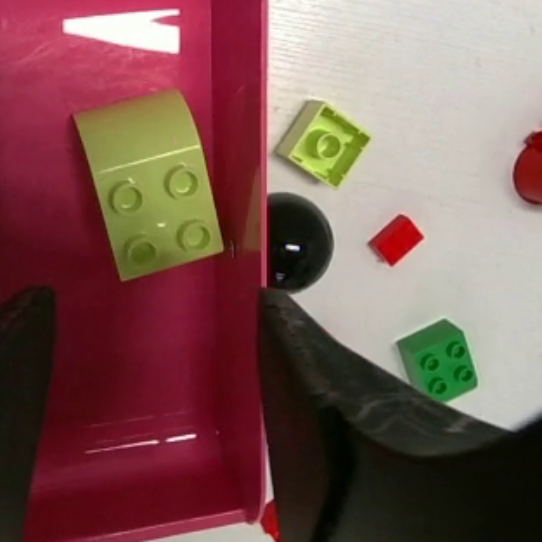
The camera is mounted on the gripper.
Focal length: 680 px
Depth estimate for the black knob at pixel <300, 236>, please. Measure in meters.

0.193 meters

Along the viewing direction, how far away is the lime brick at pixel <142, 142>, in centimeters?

18.5 centimeters

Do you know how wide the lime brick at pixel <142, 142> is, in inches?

1.2 inches

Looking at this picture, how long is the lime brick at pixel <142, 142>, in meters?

0.048 meters

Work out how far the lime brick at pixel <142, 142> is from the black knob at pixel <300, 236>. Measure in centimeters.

5.2 centimeters

